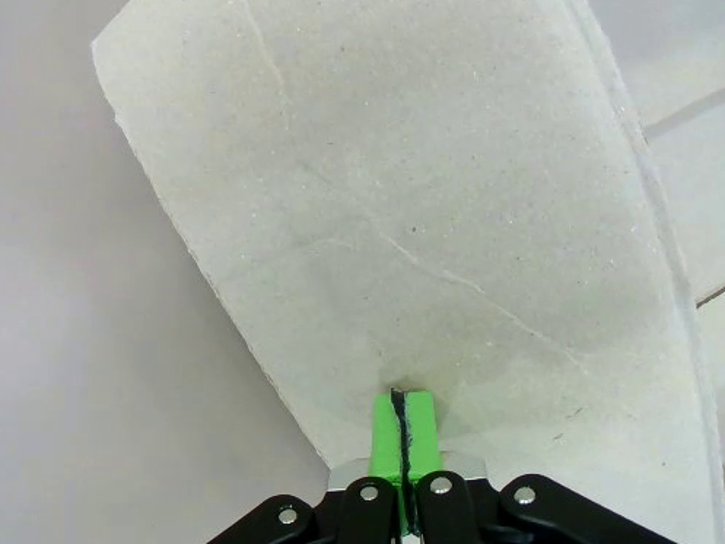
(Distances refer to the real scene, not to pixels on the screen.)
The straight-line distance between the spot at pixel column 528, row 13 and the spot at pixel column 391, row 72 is 1.3 inches.
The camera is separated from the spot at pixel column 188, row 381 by 9.2 inches.
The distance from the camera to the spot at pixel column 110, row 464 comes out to 9.8 inches.
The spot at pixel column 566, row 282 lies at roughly 4.7 inches from the camera.
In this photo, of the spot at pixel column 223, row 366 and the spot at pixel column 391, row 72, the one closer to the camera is the spot at pixel column 391, row 72.
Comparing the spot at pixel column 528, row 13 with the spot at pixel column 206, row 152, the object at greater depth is the spot at pixel column 206, row 152.
